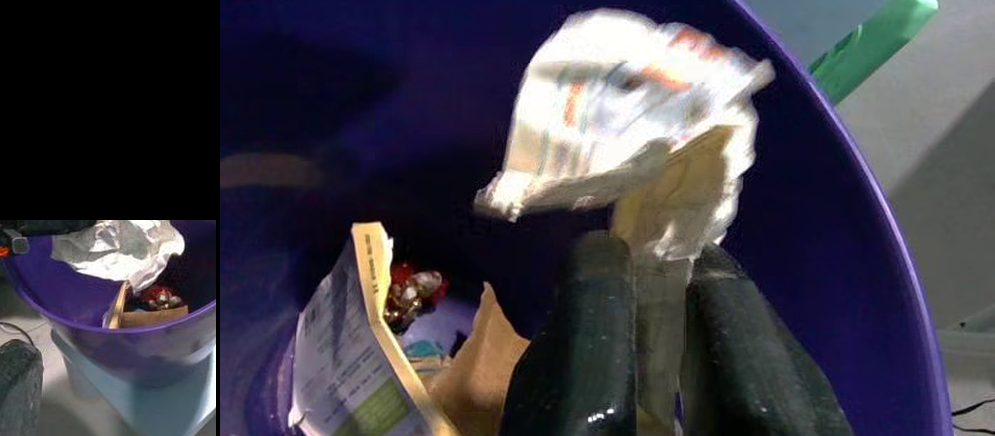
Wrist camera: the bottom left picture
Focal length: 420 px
Is the spot at column 105, row 253 more in the foreground than the spot at column 87, row 411? True or false?

True.

For the spot at column 168, row 411 and the spot at column 94, row 241, which is farther from the camera?

The spot at column 168, row 411.

From the camera, how far is the spot at column 64, row 258? (in mm)

Approximately 419 millimeters.

Which is at a greater distance from the camera, the spot at column 8, row 419 or the spot at column 193, row 355?

The spot at column 193, row 355.

Estimate, in the real 3D scene, the distance from the spot at column 105, row 253 to the spot at column 8, row 419. (in mm)

Approximately 340 millimeters.

